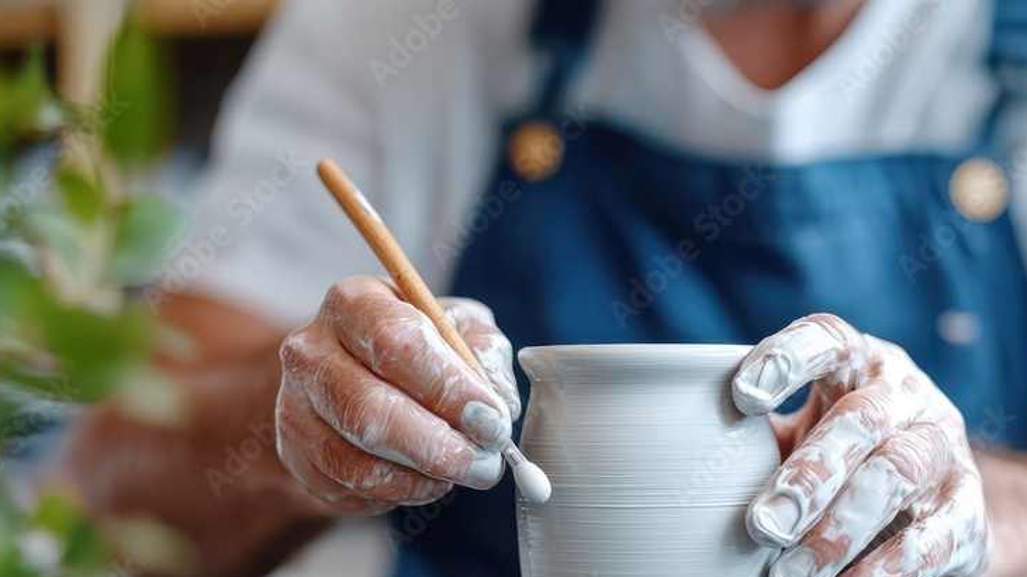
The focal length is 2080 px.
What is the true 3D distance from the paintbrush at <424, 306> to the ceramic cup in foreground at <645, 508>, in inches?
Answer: 4.2 inches
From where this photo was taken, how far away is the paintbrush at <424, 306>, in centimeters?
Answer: 70.1 centimeters
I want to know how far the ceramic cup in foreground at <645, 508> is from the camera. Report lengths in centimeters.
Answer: 65.8 centimeters
